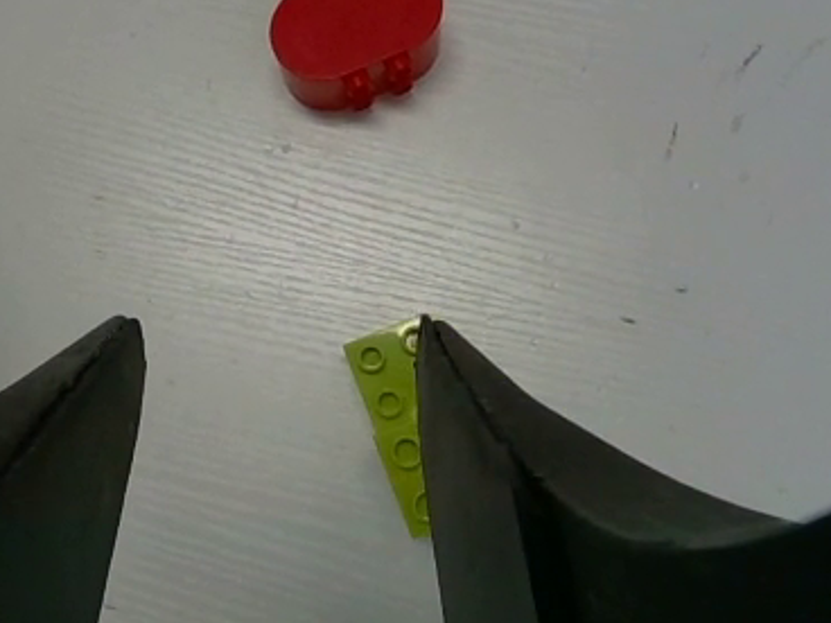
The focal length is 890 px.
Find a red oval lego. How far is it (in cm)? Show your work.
Location: (355, 32)
Edges: (283, 67), (441, 2)
Size in the image = sqrt((441 - 283)**2 + (67 - 2)**2) = 171 px
Actual size ~ 6.1 cm
Distance from the camera = focal length * actual size / size in the image = 890 * 6.1 / 171 = 31.7 cm
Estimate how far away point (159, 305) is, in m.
0.33
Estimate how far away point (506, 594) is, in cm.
8.3
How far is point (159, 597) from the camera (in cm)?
30.9
